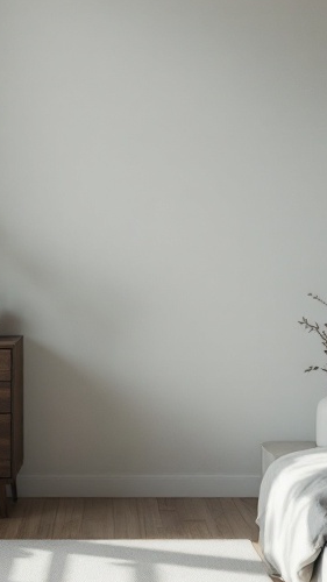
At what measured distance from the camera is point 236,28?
14.5 ft

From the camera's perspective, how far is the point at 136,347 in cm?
447

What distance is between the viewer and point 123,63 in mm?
4382

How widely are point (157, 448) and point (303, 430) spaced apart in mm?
647

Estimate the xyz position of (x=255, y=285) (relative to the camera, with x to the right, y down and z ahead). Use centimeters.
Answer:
(40, -2, 448)

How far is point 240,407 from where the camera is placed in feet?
14.8

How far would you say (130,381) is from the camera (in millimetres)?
4472

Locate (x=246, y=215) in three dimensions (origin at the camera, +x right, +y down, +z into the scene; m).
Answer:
(0.36, -0.33, 4.46)

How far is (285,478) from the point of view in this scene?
331 cm

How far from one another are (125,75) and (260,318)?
4.01 ft

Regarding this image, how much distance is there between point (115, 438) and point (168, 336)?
0.50 meters

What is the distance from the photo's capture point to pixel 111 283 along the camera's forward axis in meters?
4.45

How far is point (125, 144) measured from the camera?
4.41 metres

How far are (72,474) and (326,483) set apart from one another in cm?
179

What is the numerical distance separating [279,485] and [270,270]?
136 centimetres

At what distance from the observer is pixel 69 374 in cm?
445

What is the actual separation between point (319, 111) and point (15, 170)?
1359 mm

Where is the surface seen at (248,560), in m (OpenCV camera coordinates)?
(0.30, 0.95, 3.63)
